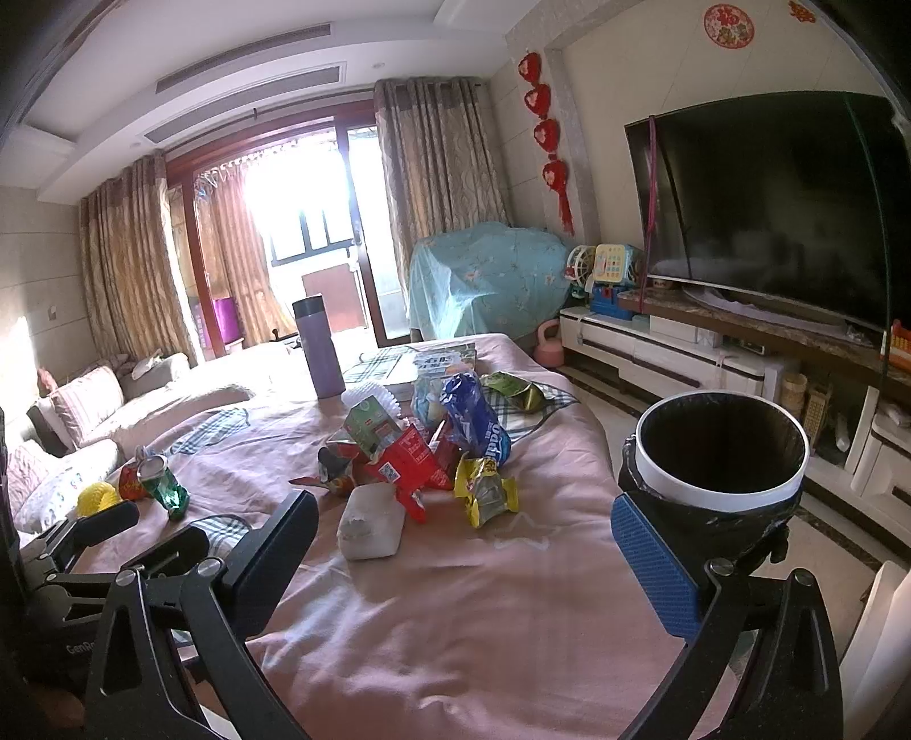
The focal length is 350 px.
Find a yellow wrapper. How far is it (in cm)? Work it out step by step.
Location: (488, 494)
Edges: (457, 497), (502, 478)
Apparent size = √((502 − 457)² + (497 − 478)²) = 49 px
Real size ≈ 4.0 cm
Distance = focal length × real size / apparent size = 350 × 4.0 / 49 = 28.6 cm
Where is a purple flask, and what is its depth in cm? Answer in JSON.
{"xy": [311, 317], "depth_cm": 60.5}
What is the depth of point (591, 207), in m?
1.715
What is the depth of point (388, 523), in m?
0.270
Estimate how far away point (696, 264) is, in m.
1.099
